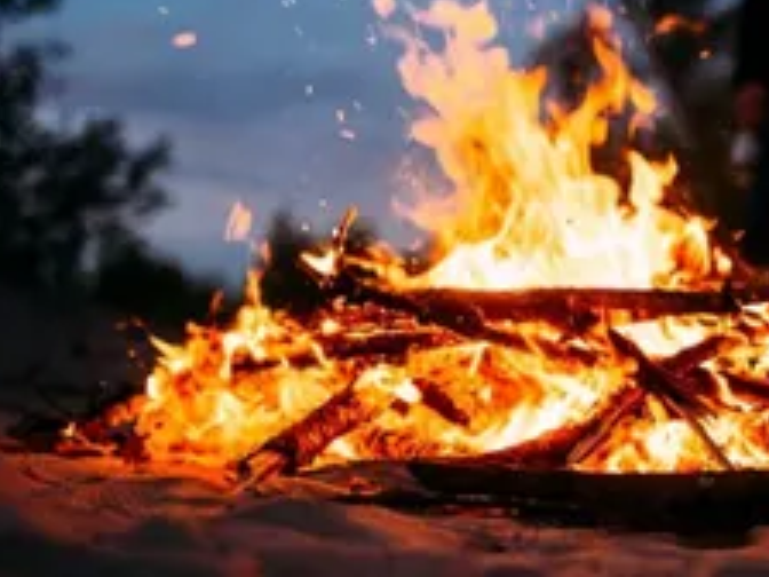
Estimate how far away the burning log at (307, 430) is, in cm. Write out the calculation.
Edges: (240, 486), (374, 394)
Actual size ~ 43.2 cm
Size in pixels = sqrt((374 - 240)**2 + (486 - 394)**2) = 163 px
Focal length ~ 1290 px
Depth = focal length * actual size / size in pixels = 1290 * 43.2 / 163 = 341.9 cm
